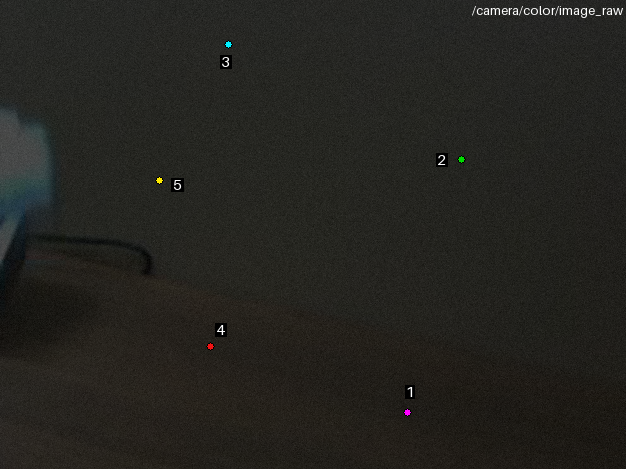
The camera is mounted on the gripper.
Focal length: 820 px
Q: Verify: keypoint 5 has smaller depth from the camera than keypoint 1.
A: Nope
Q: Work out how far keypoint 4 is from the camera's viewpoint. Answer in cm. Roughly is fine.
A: 55 cm
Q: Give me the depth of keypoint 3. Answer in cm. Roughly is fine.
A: 58 cm
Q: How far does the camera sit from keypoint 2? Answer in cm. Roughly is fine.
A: 60 cm
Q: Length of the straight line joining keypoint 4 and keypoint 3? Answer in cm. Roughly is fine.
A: 21 cm
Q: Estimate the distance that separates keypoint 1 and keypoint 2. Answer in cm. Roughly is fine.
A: 18 cm
